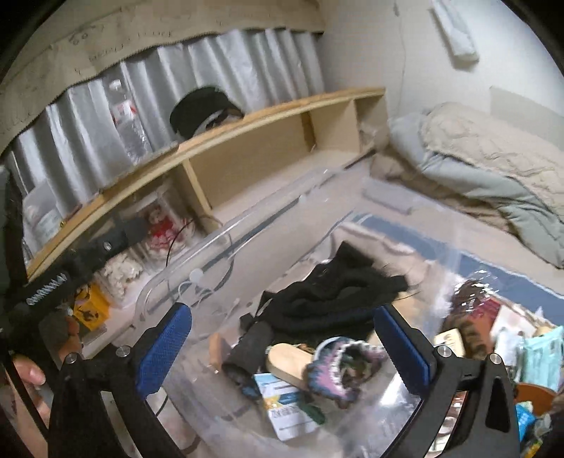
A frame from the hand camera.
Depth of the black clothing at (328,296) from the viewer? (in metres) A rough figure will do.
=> Its depth is about 0.31m.
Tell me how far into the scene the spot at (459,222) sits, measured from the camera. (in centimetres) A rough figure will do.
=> 48cm, roughly.
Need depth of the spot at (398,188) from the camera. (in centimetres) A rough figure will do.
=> Looks like 66cm.
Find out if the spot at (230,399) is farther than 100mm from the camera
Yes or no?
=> yes
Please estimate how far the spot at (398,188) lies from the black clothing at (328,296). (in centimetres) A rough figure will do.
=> Straight line: 55cm.
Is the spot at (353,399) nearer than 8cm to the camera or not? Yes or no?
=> no
